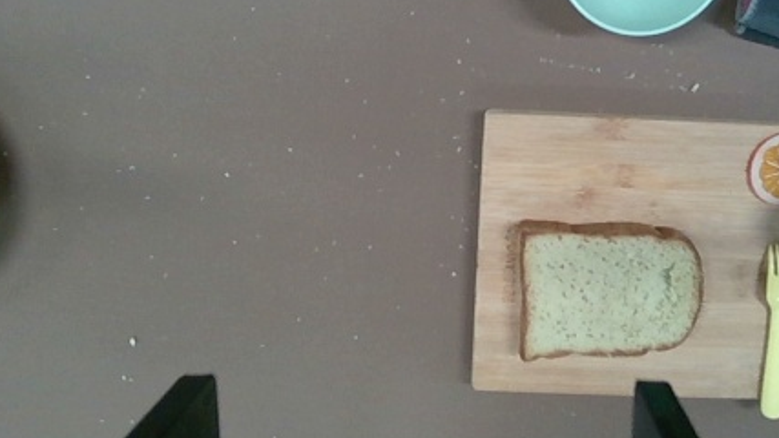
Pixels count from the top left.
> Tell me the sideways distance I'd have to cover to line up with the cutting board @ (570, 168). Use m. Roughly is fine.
0.08 m to the right
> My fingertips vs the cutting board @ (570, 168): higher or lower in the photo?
lower
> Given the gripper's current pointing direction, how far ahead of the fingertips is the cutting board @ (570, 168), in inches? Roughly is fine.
15 in
